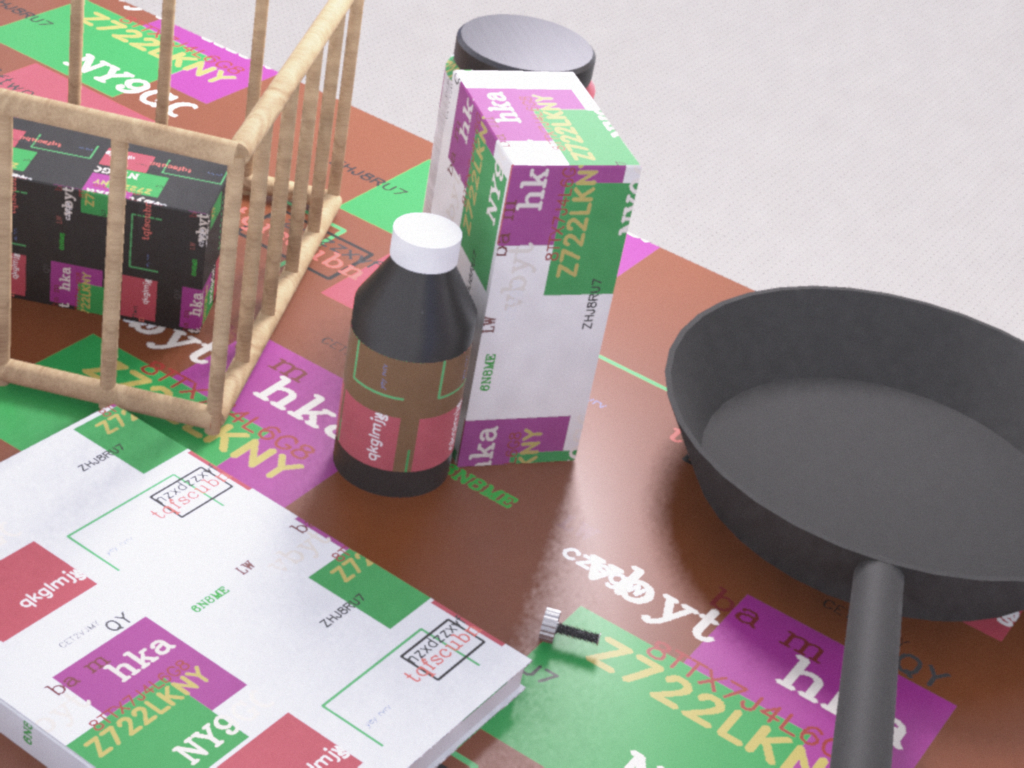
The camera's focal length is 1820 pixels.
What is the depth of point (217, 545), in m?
0.762
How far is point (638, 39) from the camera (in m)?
3.092
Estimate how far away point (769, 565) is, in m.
0.839
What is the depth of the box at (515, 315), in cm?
85.7
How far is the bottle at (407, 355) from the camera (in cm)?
84.3
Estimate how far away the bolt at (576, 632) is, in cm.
78.4
